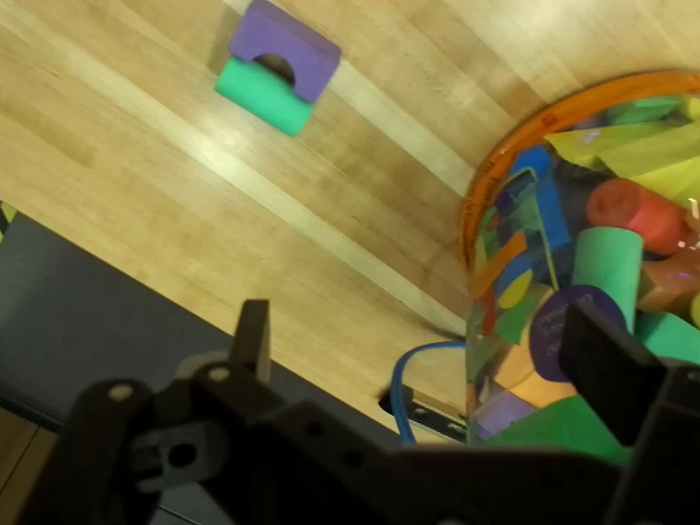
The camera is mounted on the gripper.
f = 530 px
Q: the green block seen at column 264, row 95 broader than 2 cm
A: yes
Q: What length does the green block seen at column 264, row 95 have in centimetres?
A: 7
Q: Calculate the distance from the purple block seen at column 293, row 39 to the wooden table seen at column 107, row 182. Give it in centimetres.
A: 24
